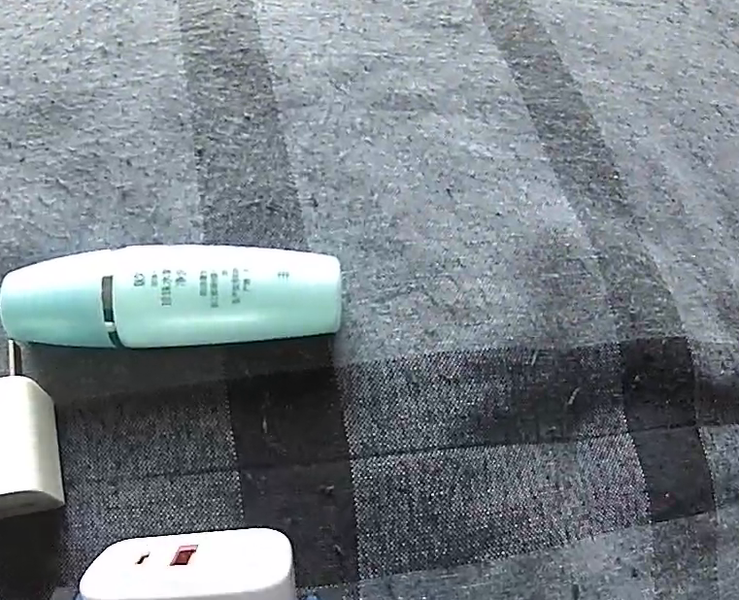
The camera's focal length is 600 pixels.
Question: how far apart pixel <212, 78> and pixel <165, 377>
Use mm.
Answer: 108

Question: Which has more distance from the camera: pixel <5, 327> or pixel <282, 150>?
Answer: pixel <282, 150>

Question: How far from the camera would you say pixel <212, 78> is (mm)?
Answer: 193

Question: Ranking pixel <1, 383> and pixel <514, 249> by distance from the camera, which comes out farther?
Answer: pixel <514, 249>

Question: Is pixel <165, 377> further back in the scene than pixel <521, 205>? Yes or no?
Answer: No

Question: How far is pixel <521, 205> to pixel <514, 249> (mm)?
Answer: 18

